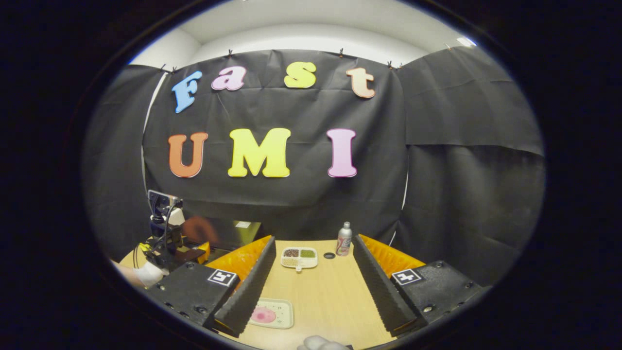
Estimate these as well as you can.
### Tell me how far into the scene the compartmented white food tray @ (299, 257) sits, measured from the camera. Tell me briefly.
About 0.582 meters from the camera.

### How far does the compartmented white food tray @ (299, 257) sit from the spot at (354, 72)? Tell me briefly.
Somewhere around 1.210 meters.

### Can you tell how far the spot at (367, 68) is from the camera? Answer in a sentence.
It's roughly 0.745 meters from the lens.

### Say the depth of the spot at (390, 72). Answer in a sentence.
It's roughly 0.747 meters from the lens.

